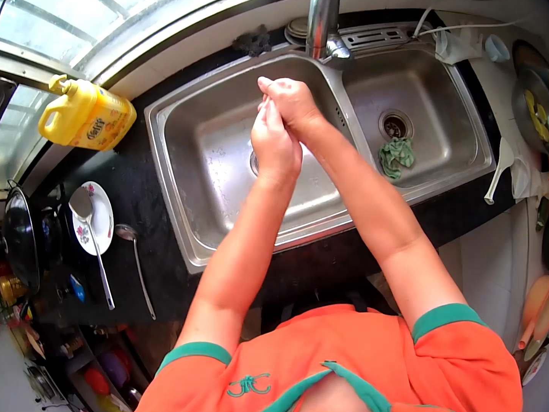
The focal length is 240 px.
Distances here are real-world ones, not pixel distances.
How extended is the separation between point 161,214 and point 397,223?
0.475 metres

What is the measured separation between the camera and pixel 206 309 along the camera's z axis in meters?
0.257

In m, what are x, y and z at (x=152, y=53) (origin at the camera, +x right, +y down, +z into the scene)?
(-0.258, -0.337, 0.381)

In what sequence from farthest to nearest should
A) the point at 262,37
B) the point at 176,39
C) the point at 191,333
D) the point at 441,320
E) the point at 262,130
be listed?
the point at 262,37 > the point at 176,39 > the point at 262,130 > the point at 191,333 > the point at 441,320

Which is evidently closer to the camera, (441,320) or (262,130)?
(441,320)

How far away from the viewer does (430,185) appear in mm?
452

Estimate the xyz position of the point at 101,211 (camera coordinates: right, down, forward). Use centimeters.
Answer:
(-46.3, 1.2, 50.7)

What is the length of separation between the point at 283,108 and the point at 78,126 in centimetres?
41.5

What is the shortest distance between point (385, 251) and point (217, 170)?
0.535 meters

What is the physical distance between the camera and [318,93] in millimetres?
562

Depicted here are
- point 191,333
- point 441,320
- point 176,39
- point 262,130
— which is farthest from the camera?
point 176,39

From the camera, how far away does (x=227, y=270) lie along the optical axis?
28.1cm

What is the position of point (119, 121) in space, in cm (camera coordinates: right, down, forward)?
(-35.8, -20.1, 43.8)

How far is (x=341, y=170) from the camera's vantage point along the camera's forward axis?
292 mm

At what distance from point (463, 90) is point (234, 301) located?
693 mm

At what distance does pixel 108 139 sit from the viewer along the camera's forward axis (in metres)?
0.453

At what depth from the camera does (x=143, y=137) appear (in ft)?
1.628

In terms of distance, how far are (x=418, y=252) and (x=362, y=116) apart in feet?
1.550

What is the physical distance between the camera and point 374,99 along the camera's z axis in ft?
1.877

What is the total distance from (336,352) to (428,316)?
0.098 meters

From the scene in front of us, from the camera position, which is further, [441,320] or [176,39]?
[176,39]

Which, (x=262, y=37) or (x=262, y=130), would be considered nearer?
(x=262, y=130)

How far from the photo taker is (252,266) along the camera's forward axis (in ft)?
0.964
